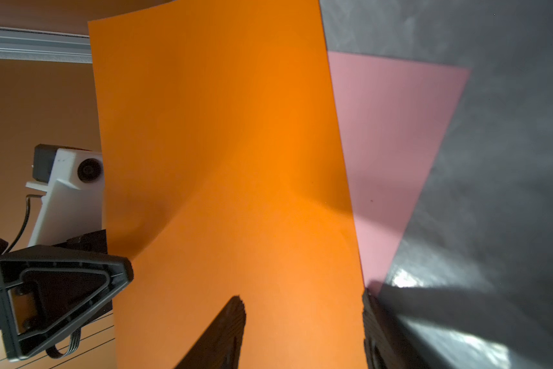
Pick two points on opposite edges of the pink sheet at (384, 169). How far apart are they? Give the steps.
Actual size ≈ 8.2 cm
Edge pixels: (370, 286), (399, 60)
Size in the image = √((399 - 370)² + (286 - 60)²) = 228 px
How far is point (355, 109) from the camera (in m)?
0.084
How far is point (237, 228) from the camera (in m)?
0.140
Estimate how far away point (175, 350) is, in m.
0.157
